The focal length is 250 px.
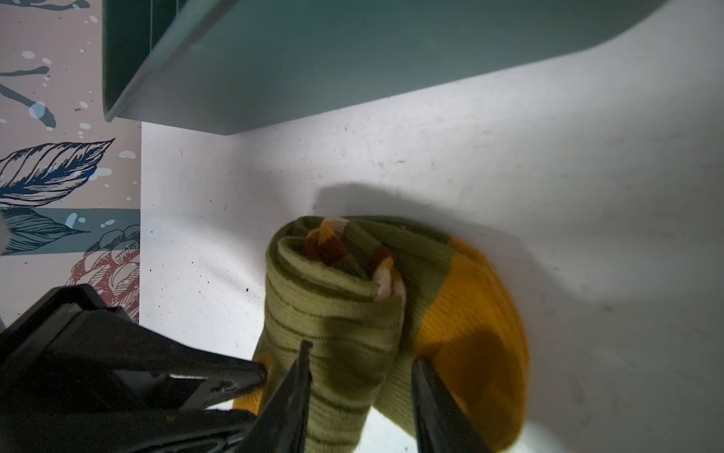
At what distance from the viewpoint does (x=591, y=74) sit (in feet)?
0.238

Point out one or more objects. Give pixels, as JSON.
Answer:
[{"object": "dark green compartmented tray", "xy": [353, 59]}]

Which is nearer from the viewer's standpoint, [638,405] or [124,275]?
[638,405]

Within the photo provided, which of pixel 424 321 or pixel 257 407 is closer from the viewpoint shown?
pixel 424 321

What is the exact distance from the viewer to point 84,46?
505 millimetres

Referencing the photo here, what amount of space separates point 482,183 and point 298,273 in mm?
80

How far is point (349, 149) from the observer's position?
13.4 centimetres

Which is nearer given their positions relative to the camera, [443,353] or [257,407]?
[443,353]

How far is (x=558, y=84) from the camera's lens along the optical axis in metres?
0.077

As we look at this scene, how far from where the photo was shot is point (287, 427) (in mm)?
65

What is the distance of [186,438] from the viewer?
0.091m

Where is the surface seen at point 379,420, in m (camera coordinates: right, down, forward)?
(0.009, 0.095, 0.130)

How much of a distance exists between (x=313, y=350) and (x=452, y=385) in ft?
0.169

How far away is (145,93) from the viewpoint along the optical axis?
0.388ft

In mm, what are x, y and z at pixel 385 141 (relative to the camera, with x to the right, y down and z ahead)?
(12, -36, 119)

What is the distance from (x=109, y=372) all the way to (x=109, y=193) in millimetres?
642

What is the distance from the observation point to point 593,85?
7.2 centimetres

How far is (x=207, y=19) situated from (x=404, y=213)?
8.9 centimetres
